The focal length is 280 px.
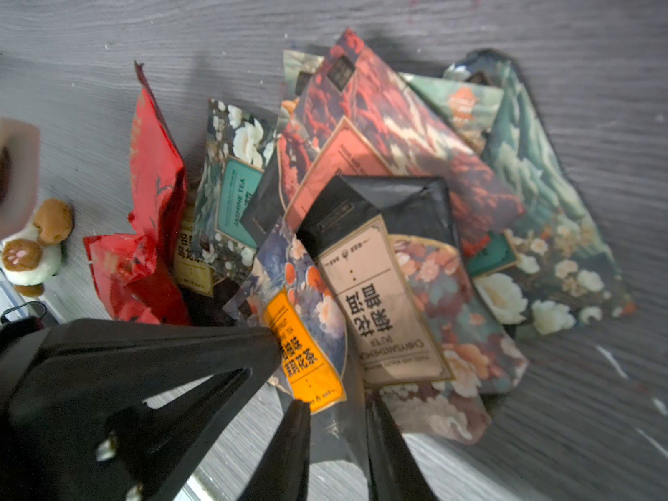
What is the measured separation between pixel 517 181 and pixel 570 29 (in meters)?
0.04

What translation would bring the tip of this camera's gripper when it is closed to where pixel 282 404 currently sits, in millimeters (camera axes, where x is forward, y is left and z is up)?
(30, 27, -12)

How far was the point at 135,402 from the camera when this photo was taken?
0.290ft

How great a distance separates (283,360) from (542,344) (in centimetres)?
9.0

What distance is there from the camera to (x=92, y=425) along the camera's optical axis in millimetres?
81

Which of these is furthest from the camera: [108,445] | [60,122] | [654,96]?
[60,122]

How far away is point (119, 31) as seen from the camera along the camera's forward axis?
19.4 centimetres

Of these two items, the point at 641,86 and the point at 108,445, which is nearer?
the point at 641,86

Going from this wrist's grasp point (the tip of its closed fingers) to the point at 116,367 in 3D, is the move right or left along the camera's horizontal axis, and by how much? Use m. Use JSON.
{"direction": "left", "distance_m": 0.068}

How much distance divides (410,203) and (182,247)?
145 millimetres

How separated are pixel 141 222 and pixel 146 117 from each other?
0.197 ft

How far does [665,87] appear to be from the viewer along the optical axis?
62 millimetres

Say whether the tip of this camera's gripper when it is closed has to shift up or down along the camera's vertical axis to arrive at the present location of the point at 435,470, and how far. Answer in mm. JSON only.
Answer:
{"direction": "down", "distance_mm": 27}

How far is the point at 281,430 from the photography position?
0.08 m

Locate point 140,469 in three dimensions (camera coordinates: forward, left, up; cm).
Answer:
(9.7, 6.5, -6.9)

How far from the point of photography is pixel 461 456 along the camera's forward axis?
0.10m

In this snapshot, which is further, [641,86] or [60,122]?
[60,122]

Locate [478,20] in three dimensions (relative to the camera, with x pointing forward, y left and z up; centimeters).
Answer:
(8.1, -4.3, 6.3)

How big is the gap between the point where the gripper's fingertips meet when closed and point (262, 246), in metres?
0.07

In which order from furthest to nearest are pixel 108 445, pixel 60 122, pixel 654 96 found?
pixel 60 122, pixel 108 445, pixel 654 96

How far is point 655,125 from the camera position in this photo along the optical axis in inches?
2.51

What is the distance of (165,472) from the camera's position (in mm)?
103

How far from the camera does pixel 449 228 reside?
7.3 centimetres

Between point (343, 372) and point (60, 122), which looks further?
point (60, 122)

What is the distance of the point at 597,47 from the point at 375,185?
0.207 ft

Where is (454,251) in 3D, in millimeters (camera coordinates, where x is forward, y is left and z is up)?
(74, -32, 0)

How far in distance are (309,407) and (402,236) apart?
0.06 m
